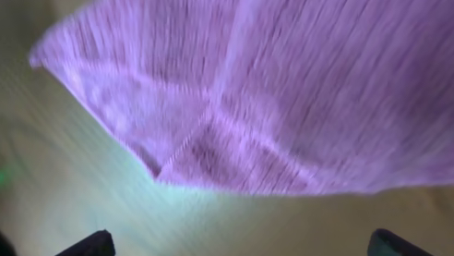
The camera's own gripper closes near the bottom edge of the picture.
how far do I still have to push forward to be even with the cloth @ (315,88)
roughly 8.4 cm
wrist cam: the cloth @ (315,88) above or below the jaws' center line, how far
up 3.2 cm
Checking alignment with the cloth @ (315,88): does the arm go left or right?
right
